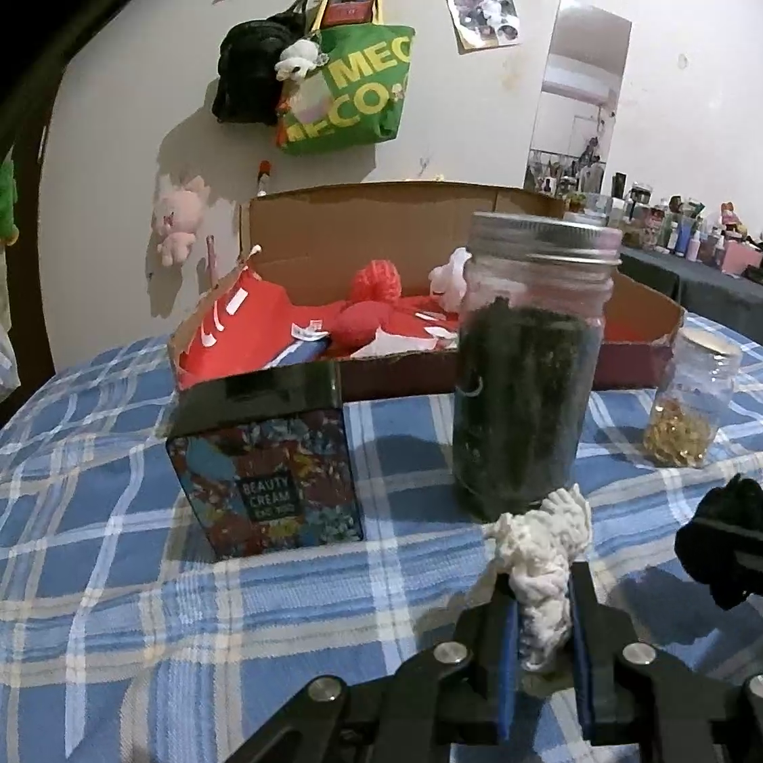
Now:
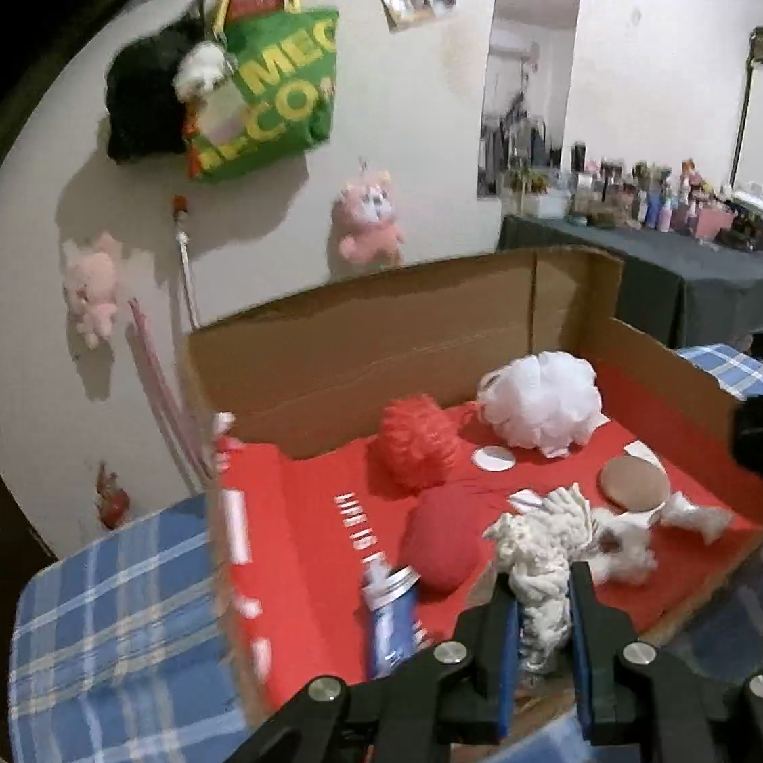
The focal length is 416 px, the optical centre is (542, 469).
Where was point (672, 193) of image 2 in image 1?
[705, 228]
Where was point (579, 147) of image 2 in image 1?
[620, 175]
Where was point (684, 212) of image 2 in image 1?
[713, 245]
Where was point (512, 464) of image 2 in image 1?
[441, 320]
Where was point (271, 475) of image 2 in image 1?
[271, 296]
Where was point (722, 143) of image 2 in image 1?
out of view
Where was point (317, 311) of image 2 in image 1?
[334, 200]
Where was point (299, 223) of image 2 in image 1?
hidden
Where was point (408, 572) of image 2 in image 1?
[325, 333]
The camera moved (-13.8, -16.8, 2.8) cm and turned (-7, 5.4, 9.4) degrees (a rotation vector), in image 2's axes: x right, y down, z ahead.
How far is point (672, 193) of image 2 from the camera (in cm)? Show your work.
Match in image 1: (705, 228)
Lens distortion: too large to triangulate
Estimated depth ≈ 120.9 cm
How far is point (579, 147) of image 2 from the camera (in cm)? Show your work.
Match in image 1: (620, 175)
Lens distortion: too large to triangulate
Estimated depth ≈ 105.2 cm
